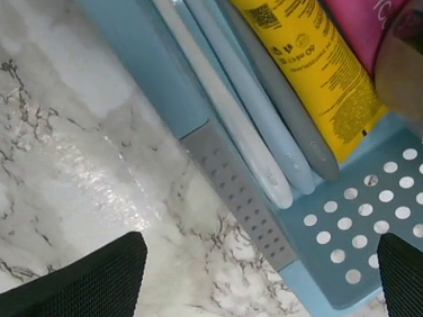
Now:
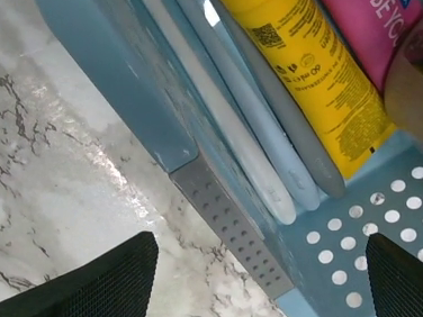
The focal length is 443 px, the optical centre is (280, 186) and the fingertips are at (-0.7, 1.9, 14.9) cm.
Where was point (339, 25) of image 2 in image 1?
[330, 7]
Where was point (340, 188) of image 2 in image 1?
[334, 171]
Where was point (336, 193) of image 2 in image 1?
[331, 177]
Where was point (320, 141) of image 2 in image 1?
[314, 123]
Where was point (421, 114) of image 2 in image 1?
[411, 92]
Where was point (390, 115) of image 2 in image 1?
[381, 96]
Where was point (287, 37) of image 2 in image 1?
[283, 17]
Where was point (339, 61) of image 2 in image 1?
[332, 42]
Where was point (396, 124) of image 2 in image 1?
[387, 105]
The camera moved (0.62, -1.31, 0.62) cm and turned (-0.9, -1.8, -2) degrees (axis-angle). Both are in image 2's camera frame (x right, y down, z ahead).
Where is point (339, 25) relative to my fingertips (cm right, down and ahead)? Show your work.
Same point in image 1: (330, 7)
Lens distortion: small
Corrected for the turn = (330, 7) rotated by (0.9, 1.8, 2) degrees = (351, 0)
Disparity in y = 0 - 25 = -25 px
Pixels from centre = 0 - 186 = -186 px
Depth = (focal length * move down - pixels from centre * move ahead) / disparity = (443 * (-1.31) - (-186) * 0.62) / (-25) = (-580.33 - (-115.32)) / (-25) = -465.01 / (-25) = 18.6 cm
Right of the camera = (x - centre x) * depth / focal length = (339 - 280) * 18.6 / 443 = 2.5 cm
Down from the camera = (y - centre y) * depth / focal length = (25 - 186) * 18.6 / 443 = -6.8 cm
From the fingertips = (right, down, depth) - fingertips = (2.5, -6.8, 18.6) - (-0.7, 1.9, 14.9) = (3.2, -8.7, 3.7) cm
Would closing now pinch that exact spot? no
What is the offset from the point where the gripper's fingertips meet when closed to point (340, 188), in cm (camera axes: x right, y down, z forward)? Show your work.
Same point in image 1: (334, 171)
Lens distortion: small
Corrected for the turn = (334, 171) rotated by (0.9, 1.8, 2) degrees = (349, 166)
Disparity in y = 166 - 188 = -22 px
Pixels from centre = 166 - 186 = -20 px
Depth = (focal length * move down - pixels from centre * move ahead) / disparity = (443 * (-1.31) - (-20) * 0.62) / (-22) = (-580.33 - (-12.4)) / (-22) = -567.93 / (-22) = 25.8 cm
Right of the camera = (x - centre x) * depth / focal length = (340 - 280) * 25.8 / 443 = 3.5 cm
Down from the camera = (y - centre y) * depth / focal length = (188 - 186) * 25.8 / 443 = 0.1 cm
From the fingertips = (right, down, depth) - fingertips = (3.5, 0.1, 25.8) - (-0.7, 1.9, 14.9) = (4.2, -1.8, 10.9) cm
Would closing now pinch that exact spot? no
